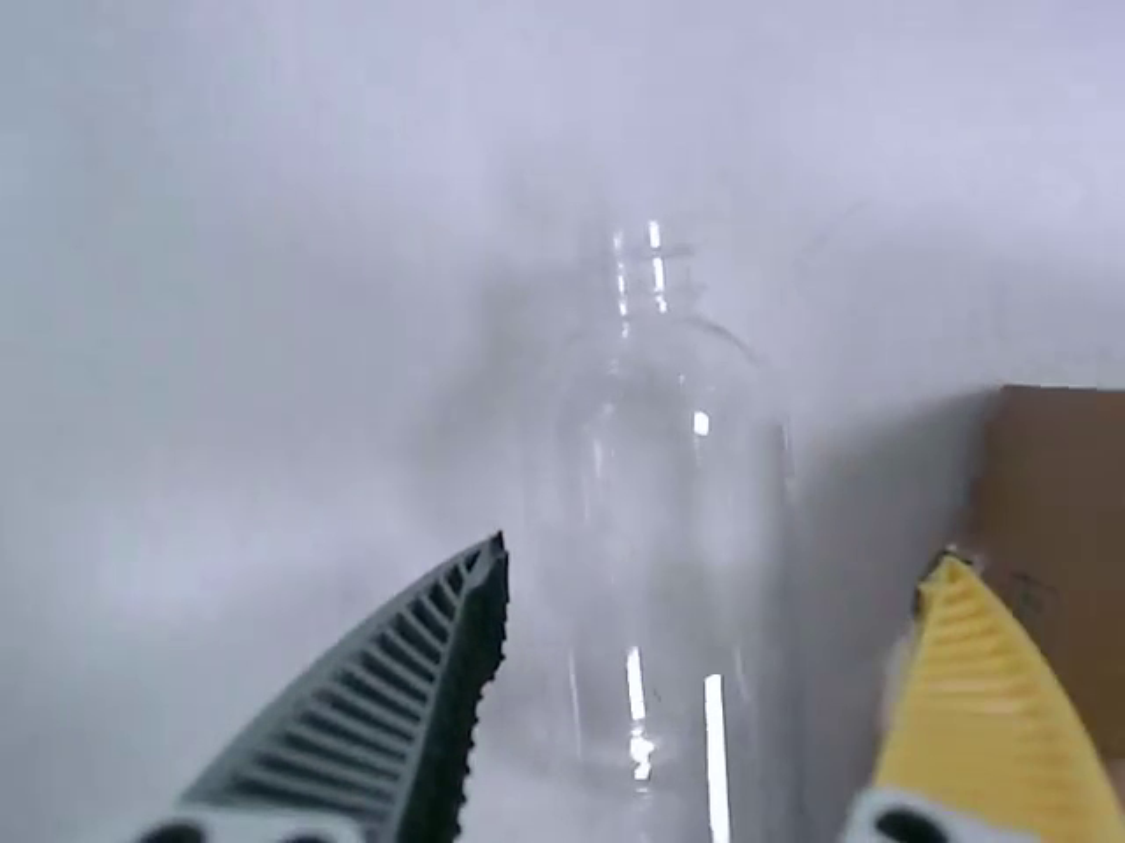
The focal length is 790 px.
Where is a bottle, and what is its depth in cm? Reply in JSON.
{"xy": [651, 668], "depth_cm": 15.7}
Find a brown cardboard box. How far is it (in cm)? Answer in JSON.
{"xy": [1045, 527], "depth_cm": 13.1}
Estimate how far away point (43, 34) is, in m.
0.142
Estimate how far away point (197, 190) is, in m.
0.144
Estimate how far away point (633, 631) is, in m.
0.156
